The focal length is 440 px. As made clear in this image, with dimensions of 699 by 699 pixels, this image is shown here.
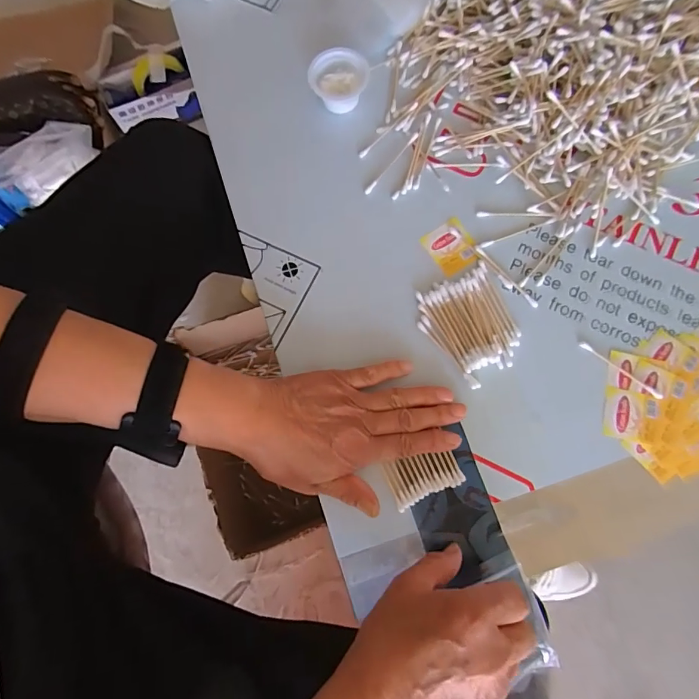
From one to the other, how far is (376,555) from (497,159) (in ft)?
1.140

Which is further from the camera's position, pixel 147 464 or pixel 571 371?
pixel 147 464

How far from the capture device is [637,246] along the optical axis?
38.3 centimetres

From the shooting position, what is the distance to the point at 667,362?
0.359 meters

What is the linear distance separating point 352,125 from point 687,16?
29.3 centimetres

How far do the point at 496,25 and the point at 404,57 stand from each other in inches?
3.30

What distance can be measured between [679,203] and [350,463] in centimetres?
36.3

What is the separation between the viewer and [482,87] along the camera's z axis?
405 millimetres

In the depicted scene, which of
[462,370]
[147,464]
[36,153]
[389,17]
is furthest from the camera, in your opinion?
[147,464]

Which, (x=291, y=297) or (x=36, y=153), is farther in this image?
(x=36, y=153)

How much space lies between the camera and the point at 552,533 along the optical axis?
0.338 metres

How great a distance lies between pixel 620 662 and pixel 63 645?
0.803 m

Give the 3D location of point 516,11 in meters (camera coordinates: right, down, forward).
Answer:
(0.147, -0.297, 0.391)

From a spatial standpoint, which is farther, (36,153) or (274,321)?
(36,153)

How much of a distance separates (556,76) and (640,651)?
83.3cm

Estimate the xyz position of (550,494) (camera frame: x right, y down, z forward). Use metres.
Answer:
(0.156, 0.112, 0.345)

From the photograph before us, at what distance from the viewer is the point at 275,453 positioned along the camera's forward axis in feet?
1.004

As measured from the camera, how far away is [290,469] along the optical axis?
1.030ft

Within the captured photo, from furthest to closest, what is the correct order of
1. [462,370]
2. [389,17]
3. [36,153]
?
[36,153], [389,17], [462,370]

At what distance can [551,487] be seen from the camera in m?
0.346

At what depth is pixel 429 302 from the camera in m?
0.371

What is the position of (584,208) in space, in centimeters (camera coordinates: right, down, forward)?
(20.5, -12.3, 38.8)

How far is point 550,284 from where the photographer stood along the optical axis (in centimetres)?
37.8
